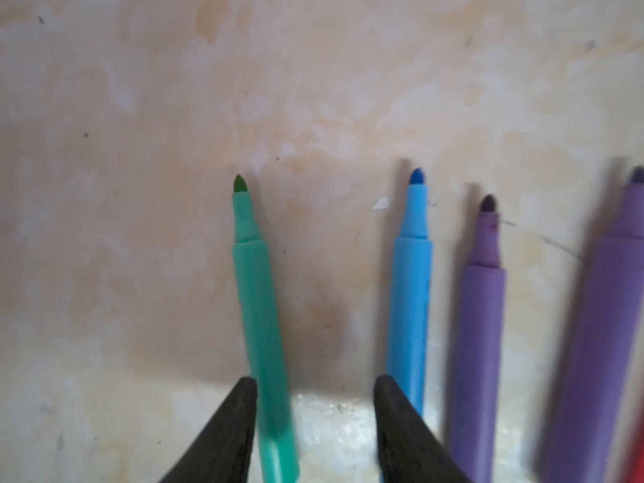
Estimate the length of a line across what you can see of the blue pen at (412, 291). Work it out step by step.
Real size ≈ 1.4 cm
Endpoints: (390, 290), (429, 292)
Size in pixels = sqrt((429 - 390)^2 + (292 - 290)^2) = 39 px
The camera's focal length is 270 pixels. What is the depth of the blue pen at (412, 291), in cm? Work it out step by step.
Depth = focal length * real size / size in pixels = 270 * 1.4 / 39 = 9.7 cm
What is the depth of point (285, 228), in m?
0.12
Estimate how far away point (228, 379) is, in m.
0.12
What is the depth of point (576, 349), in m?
0.10
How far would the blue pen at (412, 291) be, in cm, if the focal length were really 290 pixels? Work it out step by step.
Depth = focal length * real size / size in pixels = 290 * 1.4 / 39 = 10.4 cm
